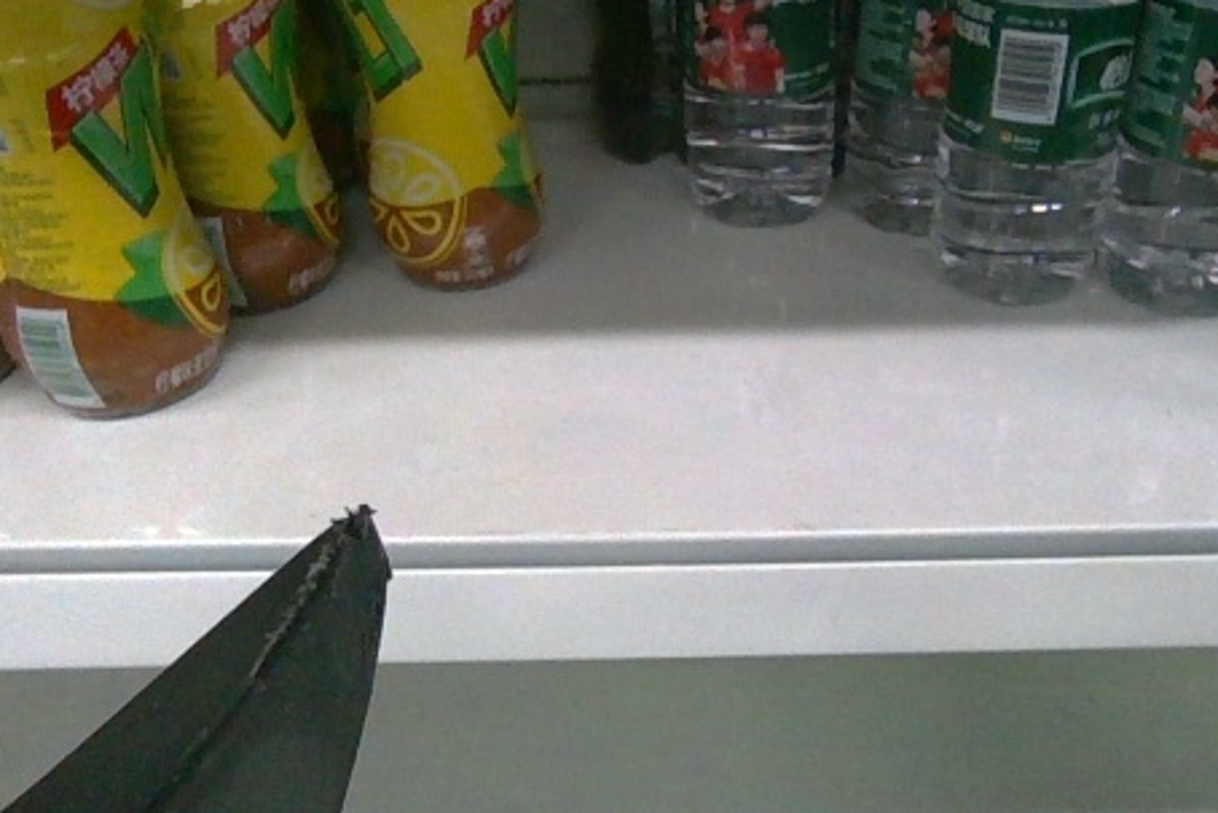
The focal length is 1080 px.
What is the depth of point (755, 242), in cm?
45.6
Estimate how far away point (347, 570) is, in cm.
9.0
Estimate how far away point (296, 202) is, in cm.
39.1
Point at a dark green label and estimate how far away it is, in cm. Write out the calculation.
Position in the image: (1042, 71)
Endpoints: (956, 67), (1124, 86)
Apparent size = sqrt((1124 - 956)**2 + (86 - 67)**2) = 169 px
Real size ~ 5.7 cm
Distance = focal length * real size / apparent size = 1080 * 5.7 / 169 = 36.4 cm
